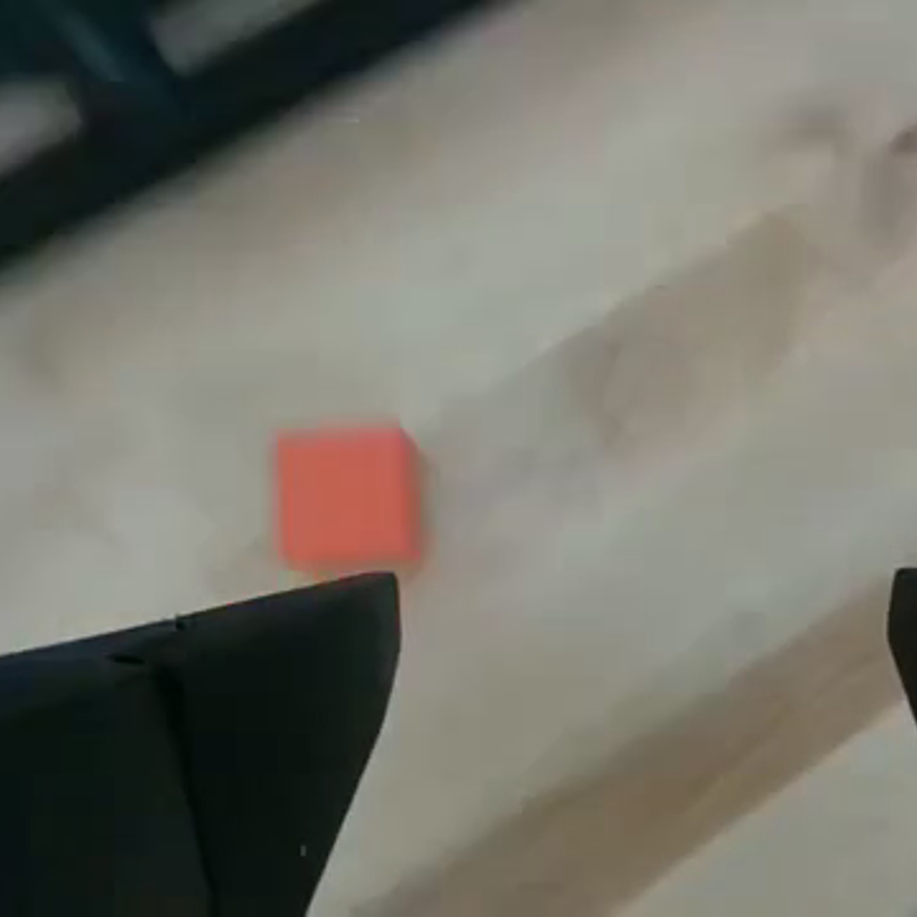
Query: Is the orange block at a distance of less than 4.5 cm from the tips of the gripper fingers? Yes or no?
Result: No
